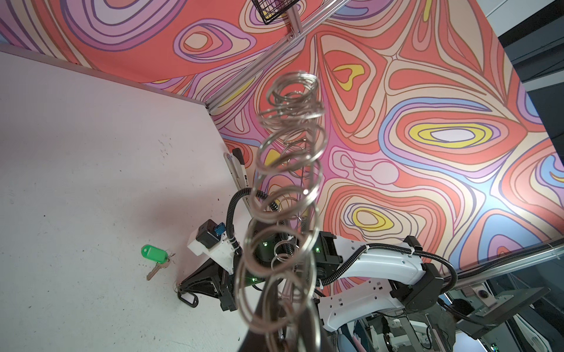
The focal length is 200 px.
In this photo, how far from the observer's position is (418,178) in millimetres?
705

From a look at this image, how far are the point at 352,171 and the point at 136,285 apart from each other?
2.272 feet

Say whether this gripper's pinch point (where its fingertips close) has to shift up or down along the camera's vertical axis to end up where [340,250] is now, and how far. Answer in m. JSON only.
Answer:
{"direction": "down", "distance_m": 0.088}

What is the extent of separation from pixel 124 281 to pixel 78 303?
0.055m

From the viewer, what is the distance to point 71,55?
0.410m

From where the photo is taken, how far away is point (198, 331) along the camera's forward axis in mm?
372

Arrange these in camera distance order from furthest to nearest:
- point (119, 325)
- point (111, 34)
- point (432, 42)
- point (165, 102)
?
point (432, 42)
point (165, 102)
point (111, 34)
point (119, 325)

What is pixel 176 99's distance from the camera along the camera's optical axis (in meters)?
0.651

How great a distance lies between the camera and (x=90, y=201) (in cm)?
32.2

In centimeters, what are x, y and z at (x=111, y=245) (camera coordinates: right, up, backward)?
(-27.8, -10.9, -31.9)

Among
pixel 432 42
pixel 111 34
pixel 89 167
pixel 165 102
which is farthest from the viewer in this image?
pixel 432 42

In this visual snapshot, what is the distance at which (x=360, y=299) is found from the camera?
0.471 m

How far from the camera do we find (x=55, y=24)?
35.5 centimetres

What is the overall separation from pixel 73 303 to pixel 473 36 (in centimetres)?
109.1

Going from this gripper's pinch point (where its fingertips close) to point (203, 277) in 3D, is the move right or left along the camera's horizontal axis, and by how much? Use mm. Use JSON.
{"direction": "left", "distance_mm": 149}

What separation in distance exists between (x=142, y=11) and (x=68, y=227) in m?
0.414

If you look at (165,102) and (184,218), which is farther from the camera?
(165,102)

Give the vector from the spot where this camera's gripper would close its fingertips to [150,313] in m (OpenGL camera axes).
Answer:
(-0.216, -0.164, -0.226)

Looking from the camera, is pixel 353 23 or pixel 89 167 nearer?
pixel 89 167

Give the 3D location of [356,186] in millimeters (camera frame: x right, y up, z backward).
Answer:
(284, -47, -762)

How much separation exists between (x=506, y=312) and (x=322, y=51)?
0.942 m

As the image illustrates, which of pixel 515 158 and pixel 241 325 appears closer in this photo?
pixel 241 325

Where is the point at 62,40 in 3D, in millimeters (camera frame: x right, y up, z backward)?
(-425, 240, -380)

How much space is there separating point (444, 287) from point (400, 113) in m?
0.509

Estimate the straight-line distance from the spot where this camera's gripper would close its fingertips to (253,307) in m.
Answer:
0.517

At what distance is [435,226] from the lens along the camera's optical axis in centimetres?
71.4

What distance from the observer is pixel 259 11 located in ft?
1.168
